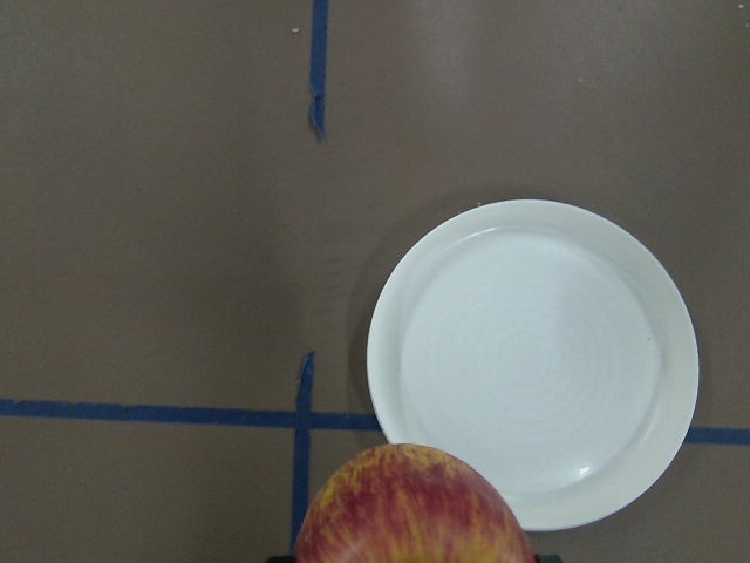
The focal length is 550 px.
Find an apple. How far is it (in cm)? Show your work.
Pixel: (402, 503)
Edge pixels: (312, 503), (504, 503)
Size in pixels = 504 - 312 = 192 px
True size ~ 5.5 cm
Distance = focal length * true size / size in pixels = 550 * 5.5 / 192 = 15.8 cm
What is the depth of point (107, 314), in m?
0.322
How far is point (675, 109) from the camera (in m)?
0.339
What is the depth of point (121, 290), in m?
0.323
